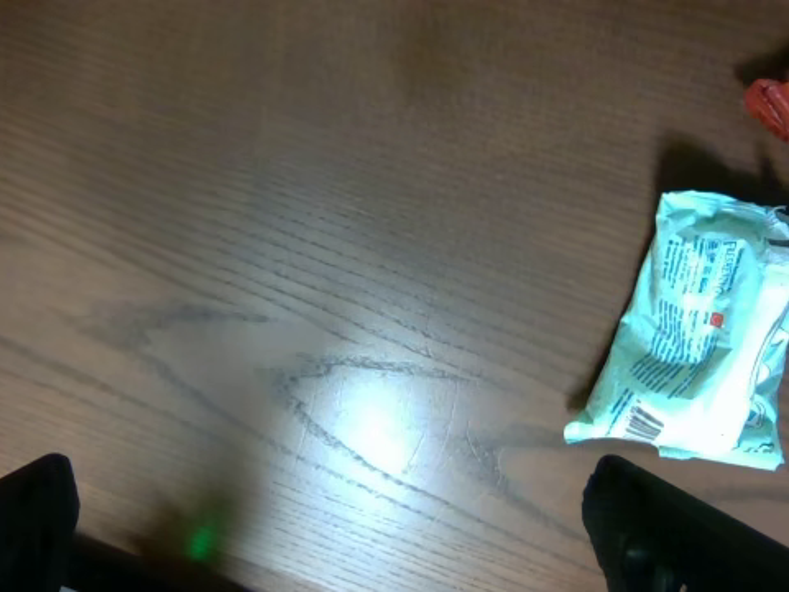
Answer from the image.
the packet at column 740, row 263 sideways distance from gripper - right by 15.3 centimetres
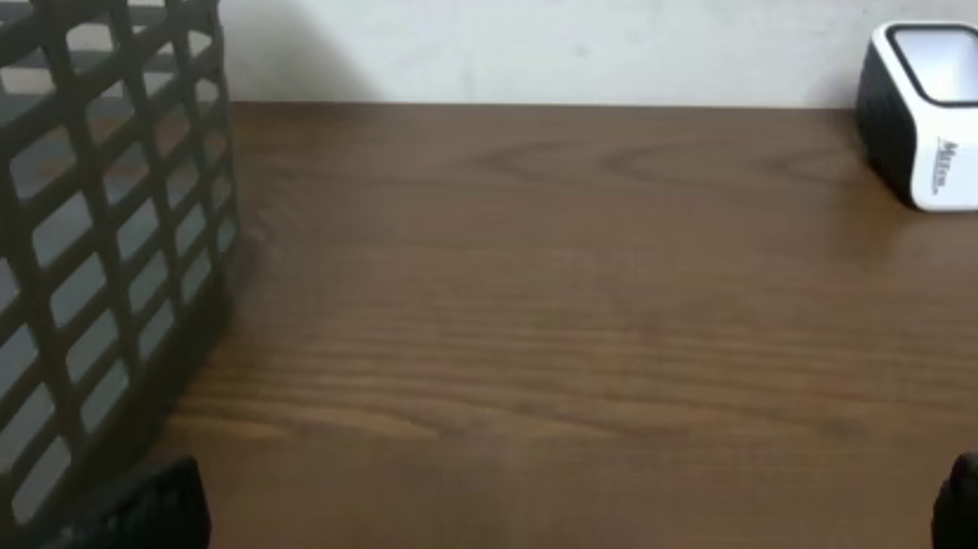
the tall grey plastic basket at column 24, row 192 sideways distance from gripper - left by 16.3 centimetres
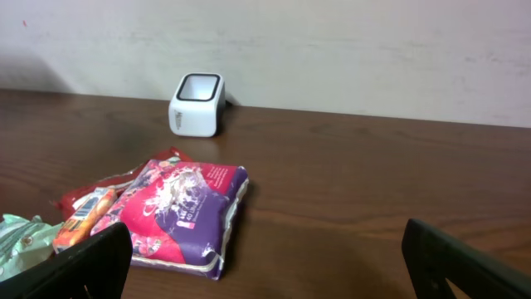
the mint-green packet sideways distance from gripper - left by 22.5 centimetres
